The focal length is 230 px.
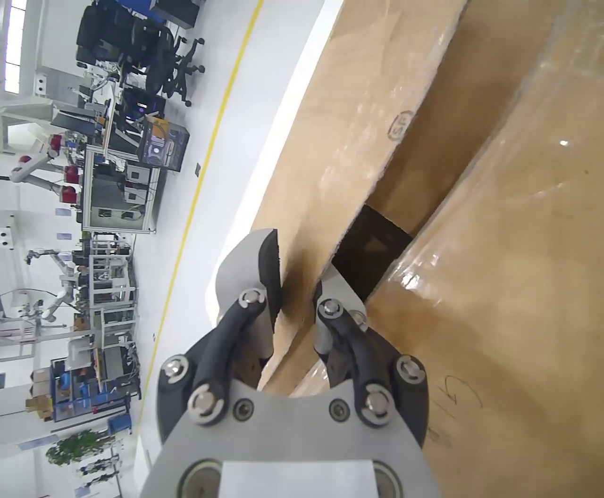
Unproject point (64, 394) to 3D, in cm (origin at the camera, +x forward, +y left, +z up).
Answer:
(405.3, 456.3, -285.4)

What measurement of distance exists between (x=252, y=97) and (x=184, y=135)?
4.082 ft

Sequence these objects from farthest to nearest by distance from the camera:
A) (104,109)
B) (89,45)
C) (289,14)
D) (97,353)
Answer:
(97,353)
(104,109)
(89,45)
(289,14)

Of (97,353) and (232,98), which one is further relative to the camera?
(97,353)

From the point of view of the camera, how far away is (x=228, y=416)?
0.057 m

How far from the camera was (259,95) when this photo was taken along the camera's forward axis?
5.075ft

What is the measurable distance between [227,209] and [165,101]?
2.650 meters

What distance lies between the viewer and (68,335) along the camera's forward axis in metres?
4.017

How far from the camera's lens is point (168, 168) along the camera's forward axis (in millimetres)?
2556

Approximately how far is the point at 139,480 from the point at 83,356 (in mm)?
3925

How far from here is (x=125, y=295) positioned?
13.941 ft

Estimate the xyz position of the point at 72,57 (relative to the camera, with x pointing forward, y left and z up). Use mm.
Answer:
(4083, 4601, 4029)

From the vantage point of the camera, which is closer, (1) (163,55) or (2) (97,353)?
(1) (163,55)

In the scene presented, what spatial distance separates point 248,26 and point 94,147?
2100 millimetres

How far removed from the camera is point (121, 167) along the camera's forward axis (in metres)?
3.142

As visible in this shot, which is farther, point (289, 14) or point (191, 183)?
point (191, 183)

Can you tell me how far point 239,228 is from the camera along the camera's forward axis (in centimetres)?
52.8

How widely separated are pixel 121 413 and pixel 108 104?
5988mm

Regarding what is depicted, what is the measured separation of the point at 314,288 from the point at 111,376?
19.060 feet

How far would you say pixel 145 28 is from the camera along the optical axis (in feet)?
6.550

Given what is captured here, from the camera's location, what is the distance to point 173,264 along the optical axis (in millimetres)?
2747

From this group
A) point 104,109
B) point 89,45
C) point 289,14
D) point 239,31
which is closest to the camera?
point 289,14

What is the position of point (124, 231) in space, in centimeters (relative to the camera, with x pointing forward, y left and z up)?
(316.0, 244.1, 28.7)
